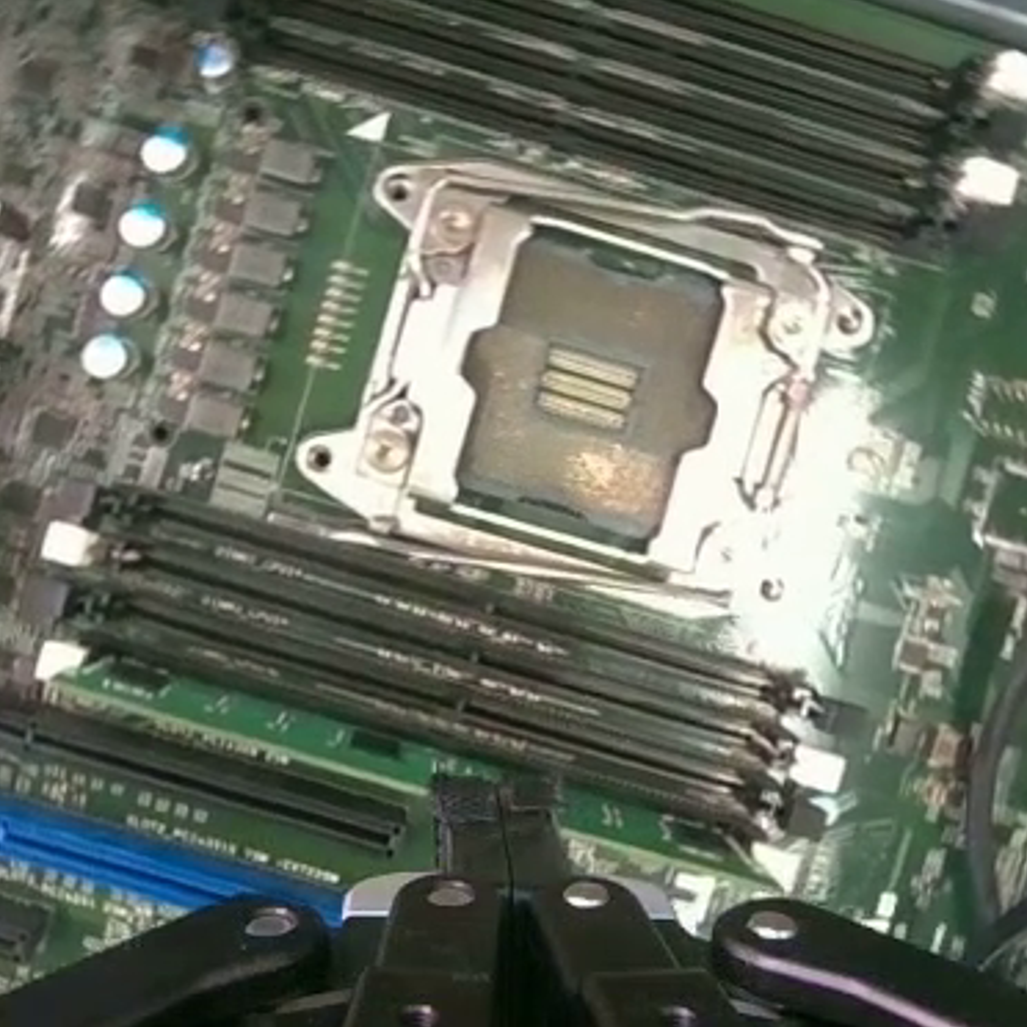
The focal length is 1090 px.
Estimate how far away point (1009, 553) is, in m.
0.221
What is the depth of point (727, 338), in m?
0.216
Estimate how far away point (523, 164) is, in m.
0.219
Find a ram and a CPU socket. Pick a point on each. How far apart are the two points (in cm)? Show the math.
Ram: pixel (415, 699), depth ≈ 21.8 cm
CPU socket: pixel (581, 396), depth ≈ 21.7 cm
Difference across the image ≈ 6.9 cm
Depth difference = 21.8 - 21.7 = 0.1 cm
Distance = √(difference across the image² + depth difference²) = √(6.9² + 0.1²) = 6.9 cm
